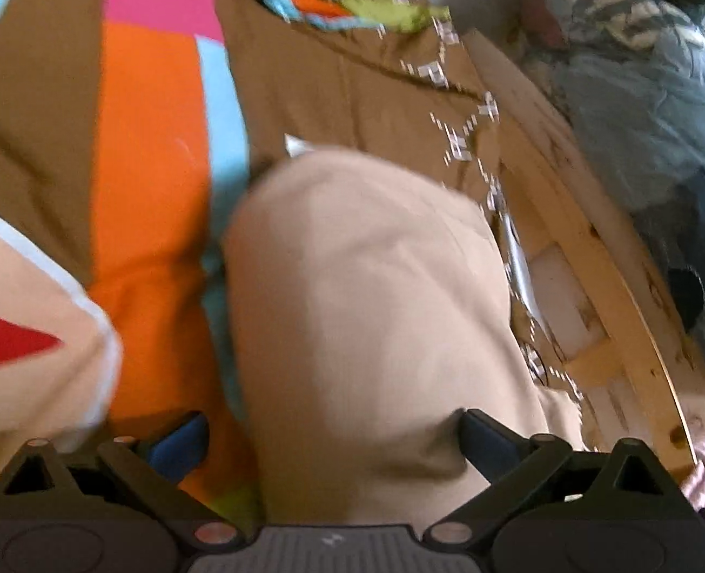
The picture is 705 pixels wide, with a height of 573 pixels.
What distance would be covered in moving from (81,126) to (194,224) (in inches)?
2.88

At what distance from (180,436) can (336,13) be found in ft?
1.232

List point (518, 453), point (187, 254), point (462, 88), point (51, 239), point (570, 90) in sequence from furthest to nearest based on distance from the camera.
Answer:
1. point (570, 90)
2. point (462, 88)
3. point (187, 254)
4. point (51, 239)
5. point (518, 453)

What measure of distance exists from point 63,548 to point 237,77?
25.7 cm

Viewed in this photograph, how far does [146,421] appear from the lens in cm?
12.8

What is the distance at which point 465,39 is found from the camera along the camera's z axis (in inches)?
21.98

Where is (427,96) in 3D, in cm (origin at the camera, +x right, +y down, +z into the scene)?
(7.7, -19.3, 37.1)

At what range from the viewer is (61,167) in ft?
0.414

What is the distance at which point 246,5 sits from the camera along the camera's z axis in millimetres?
265

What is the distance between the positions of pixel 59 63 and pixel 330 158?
0.142 meters

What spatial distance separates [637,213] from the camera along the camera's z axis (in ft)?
1.347

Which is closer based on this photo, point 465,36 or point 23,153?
point 23,153

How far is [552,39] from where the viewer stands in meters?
0.447

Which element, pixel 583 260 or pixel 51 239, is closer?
pixel 51 239

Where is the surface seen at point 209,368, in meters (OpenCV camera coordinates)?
(-0.061, 0.034, 0.160)

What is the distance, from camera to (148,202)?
15.8 cm

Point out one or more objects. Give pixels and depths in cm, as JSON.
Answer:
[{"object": "beige garment", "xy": [362, 313], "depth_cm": 13.5}]

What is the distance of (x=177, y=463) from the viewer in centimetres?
10.5
